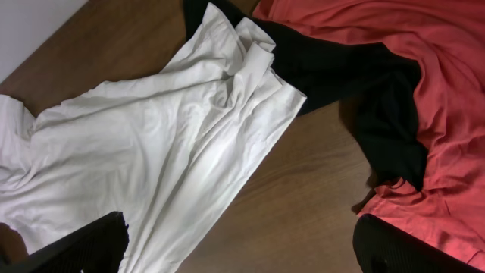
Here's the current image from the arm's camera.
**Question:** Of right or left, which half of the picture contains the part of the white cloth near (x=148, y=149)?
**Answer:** left

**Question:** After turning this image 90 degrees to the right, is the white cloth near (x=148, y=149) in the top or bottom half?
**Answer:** top

